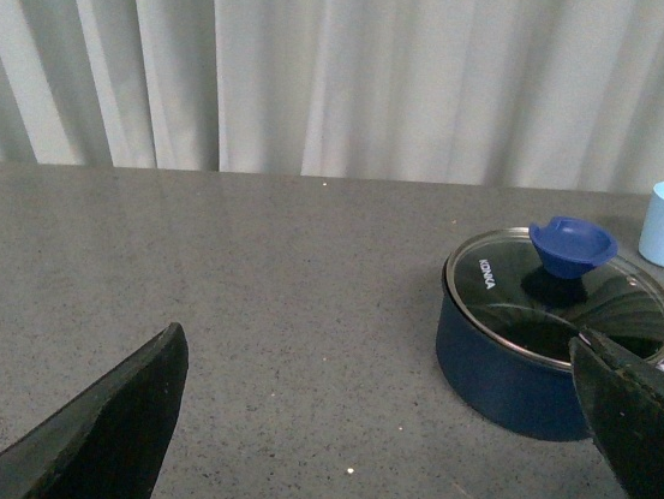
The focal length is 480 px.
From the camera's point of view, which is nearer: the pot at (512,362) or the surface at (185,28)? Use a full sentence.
Between the pot at (512,362) and the surface at (185,28), the one closer to the camera is the pot at (512,362).
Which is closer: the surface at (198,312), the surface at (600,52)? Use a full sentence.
Between the surface at (198,312) and the surface at (600,52), the one that comes first in depth is the surface at (198,312).
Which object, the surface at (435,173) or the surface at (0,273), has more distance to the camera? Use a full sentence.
Between the surface at (435,173) and the surface at (0,273), the more distant from the lens is the surface at (435,173).
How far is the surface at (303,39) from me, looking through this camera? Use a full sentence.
The picture puts the surface at (303,39) at a depth of 64.3 cm.
